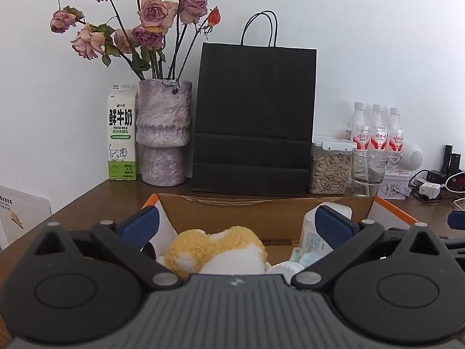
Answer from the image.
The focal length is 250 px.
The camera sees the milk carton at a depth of 52.0 cm.
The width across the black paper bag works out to 24.6 cm.
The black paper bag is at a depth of 50.7 cm.
